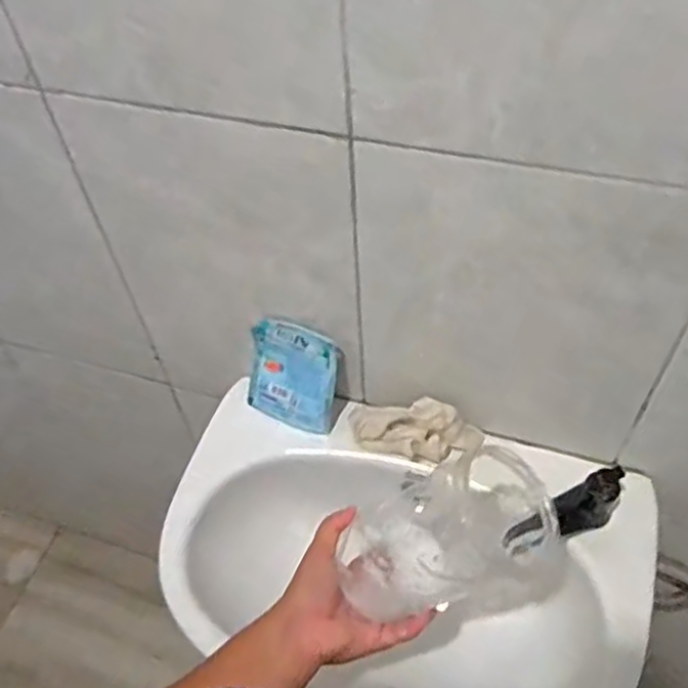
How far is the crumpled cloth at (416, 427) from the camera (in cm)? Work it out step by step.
Endpoints: (358, 446), (476, 427)
Physical size: about 11.4 cm
Size in pixels = sqrt((476 - 358)^2 + (446 - 427)^2) = 120 px
Focal length: about 720 px
Distance from the camera = focal length * physical size / size in pixels = 720 * 11.4 / 120 = 68.4 cm
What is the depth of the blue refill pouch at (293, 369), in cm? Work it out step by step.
Endpoints: (293, 322), (293, 428)
Physical size: about 10.4 cm
Size in pixels = 428 - 322 = 106 px
Distance from the camera = focal length * physical size / size in pixels = 720 * 10.4 / 106 = 70.6 cm
